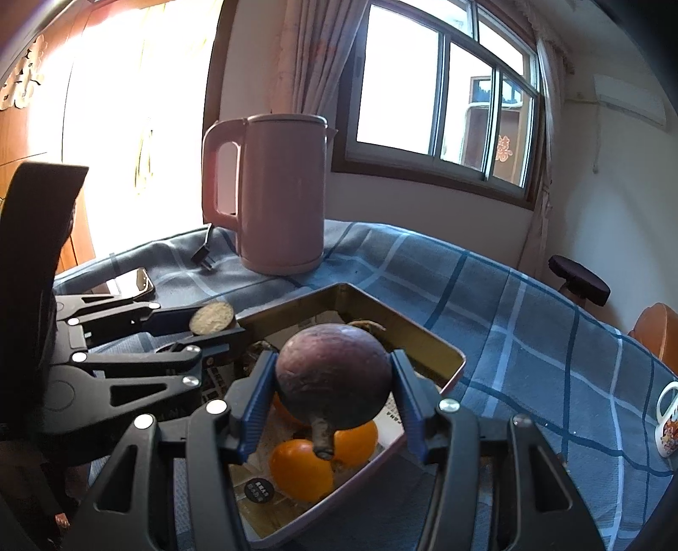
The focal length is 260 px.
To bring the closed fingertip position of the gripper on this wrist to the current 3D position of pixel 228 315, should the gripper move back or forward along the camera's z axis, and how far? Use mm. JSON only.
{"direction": "forward", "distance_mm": 31}

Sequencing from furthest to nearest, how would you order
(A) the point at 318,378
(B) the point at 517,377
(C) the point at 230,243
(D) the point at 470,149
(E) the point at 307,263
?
(D) the point at 470,149 → (C) the point at 230,243 → (E) the point at 307,263 → (B) the point at 517,377 → (A) the point at 318,378

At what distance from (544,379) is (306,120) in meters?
0.434

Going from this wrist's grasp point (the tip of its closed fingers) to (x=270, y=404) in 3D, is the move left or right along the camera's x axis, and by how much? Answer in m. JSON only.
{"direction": "left", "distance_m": 0.026}

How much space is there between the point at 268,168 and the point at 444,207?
1343 mm

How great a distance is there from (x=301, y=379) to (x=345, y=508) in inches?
4.18

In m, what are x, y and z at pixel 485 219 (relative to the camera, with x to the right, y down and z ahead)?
(1.089, -0.500, 1.548)

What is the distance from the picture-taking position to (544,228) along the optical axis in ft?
5.426

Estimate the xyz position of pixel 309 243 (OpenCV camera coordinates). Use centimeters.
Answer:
(-3.1, -7.0, 37.8)

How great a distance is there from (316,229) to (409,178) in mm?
1045

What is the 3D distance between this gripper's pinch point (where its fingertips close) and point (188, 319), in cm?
10.6

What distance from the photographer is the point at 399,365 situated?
0.102 meters

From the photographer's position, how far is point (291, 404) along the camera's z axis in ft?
0.308

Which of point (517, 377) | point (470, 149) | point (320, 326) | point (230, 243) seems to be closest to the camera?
point (320, 326)

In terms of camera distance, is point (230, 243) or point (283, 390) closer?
point (283, 390)

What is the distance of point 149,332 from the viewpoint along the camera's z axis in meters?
0.137

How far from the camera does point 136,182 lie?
3.679 feet

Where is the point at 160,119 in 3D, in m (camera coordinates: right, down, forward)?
(-0.884, -0.887, 0.905)

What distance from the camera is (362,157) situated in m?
1.118

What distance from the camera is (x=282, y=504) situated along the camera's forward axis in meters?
0.116

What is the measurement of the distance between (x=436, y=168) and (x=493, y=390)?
142.2 centimetres

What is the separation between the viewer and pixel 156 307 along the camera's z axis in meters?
0.145

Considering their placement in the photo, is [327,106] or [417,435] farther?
[327,106]

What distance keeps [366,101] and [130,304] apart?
1.306m

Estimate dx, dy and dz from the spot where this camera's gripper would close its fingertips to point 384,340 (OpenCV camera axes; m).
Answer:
(0.053, 0.014, 0.123)

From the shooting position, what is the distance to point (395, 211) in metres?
1.278
